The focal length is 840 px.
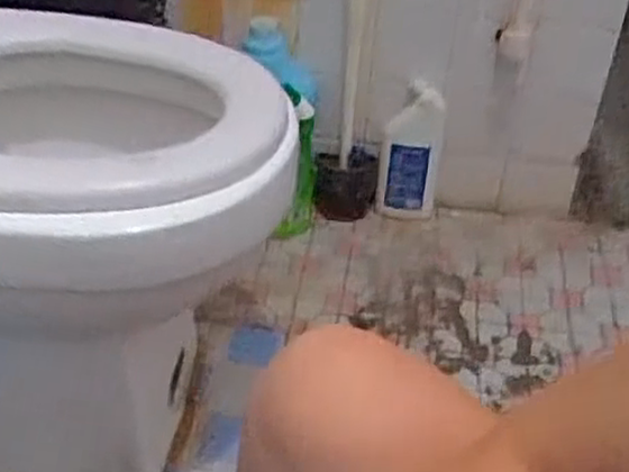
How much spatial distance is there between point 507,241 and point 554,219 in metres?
0.09

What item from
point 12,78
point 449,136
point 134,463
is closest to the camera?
point 12,78

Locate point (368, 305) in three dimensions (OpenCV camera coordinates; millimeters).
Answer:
(75, 95, 1168)

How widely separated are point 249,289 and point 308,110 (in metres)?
0.26

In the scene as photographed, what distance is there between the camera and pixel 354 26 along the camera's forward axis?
1.23 metres

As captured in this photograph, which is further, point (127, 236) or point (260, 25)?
point (260, 25)

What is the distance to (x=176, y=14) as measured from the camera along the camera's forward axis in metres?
1.23

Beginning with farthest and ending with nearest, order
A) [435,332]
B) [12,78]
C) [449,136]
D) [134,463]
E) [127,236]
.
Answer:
[449,136] > [435,332] > [134,463] > [12,78] > [127,236]

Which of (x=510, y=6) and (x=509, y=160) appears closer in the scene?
(x=510, y=6)

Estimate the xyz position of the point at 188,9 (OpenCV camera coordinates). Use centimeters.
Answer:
(-18.5, -33.1, 122.6)

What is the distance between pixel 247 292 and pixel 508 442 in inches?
32.85

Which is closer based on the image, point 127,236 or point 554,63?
point 127,236

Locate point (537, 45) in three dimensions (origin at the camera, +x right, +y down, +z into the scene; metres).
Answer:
(0.314, -0.268, 1.179)

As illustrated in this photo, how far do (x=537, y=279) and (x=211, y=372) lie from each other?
0.50 metres

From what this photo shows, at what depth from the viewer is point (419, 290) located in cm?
119.7

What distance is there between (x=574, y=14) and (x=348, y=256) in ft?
1.53

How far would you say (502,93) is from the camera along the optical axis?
126.1 centimetres

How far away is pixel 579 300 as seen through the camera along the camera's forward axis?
1.21 m

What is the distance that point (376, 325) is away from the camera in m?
1.16

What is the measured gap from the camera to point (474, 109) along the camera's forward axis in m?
1.26

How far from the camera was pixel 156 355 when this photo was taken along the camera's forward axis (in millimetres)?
928

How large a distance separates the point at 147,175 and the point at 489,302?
2.191 ft

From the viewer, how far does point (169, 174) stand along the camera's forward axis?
67.3 cm
